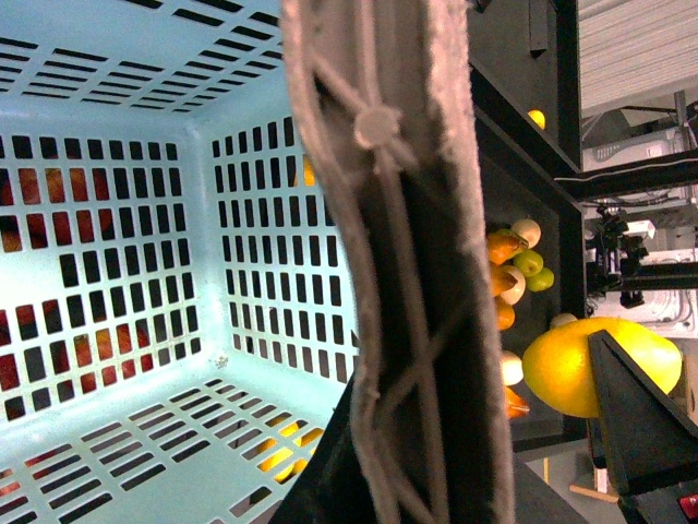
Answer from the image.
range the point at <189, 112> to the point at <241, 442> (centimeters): 22.2
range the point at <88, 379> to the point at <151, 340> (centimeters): 4.6
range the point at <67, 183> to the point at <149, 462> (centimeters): 17.6
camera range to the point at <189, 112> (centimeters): 29.8
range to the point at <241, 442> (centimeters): 27.1
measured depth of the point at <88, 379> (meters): 0.290
